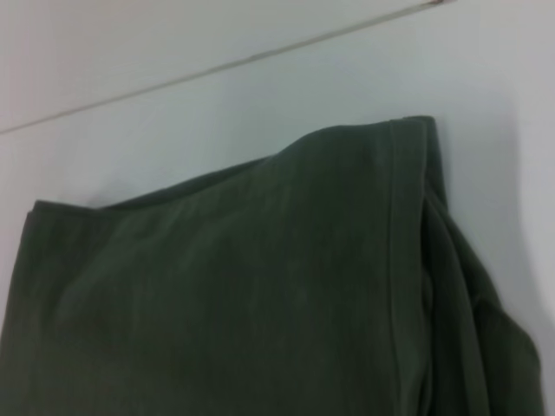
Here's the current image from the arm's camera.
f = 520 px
- Distance (the spot at pixel 407,393, the spot at pixel 380,251) (centimetres): 6.1
- viewer distance to the spot at pixel 407,393 (centimetres): 21.0
- camera distance difference the spot at pixel 380,251 vs the spot at pixel 519,354 (centimetres): 3.5
- the spot at pixel 530,231 z-depth (centimetres): 21.7
- distance between the spot at pixel 519,354 and the spot at pixel 530,231 (centimetres): 5.0
